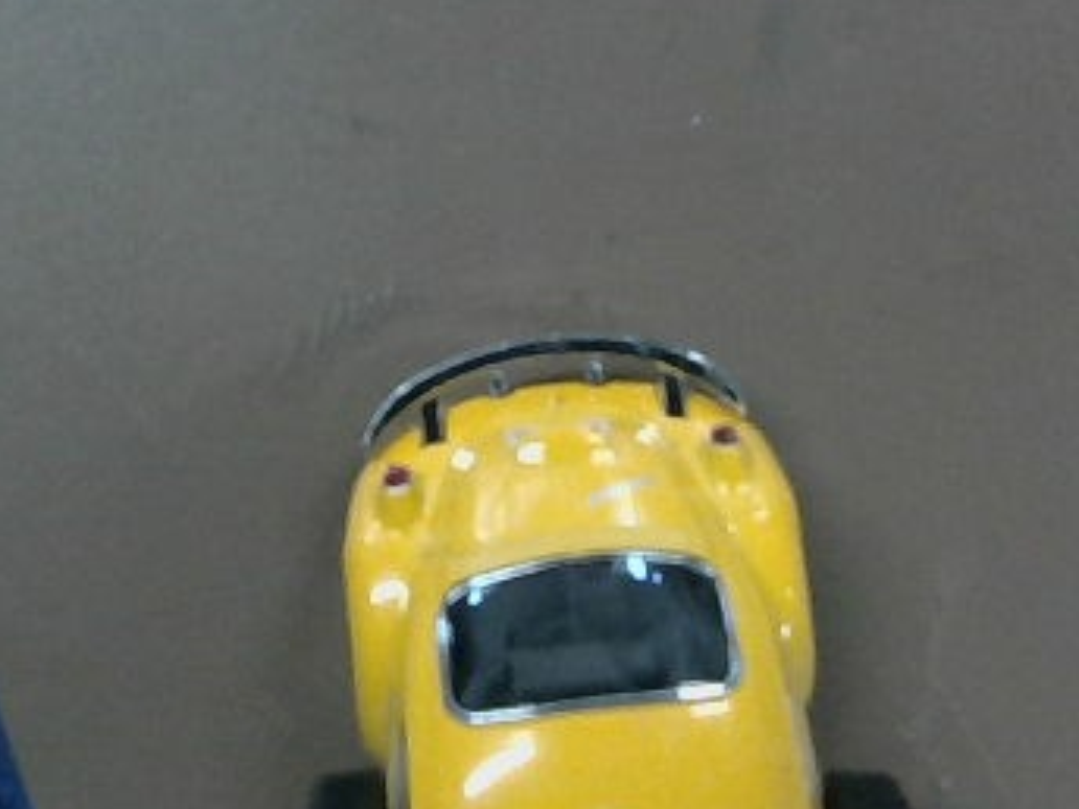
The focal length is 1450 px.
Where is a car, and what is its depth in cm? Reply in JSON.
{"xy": [584, 656], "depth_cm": 13.1}
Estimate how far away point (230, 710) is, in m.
0.167
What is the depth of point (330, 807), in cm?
14.9
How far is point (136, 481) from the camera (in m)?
0.167
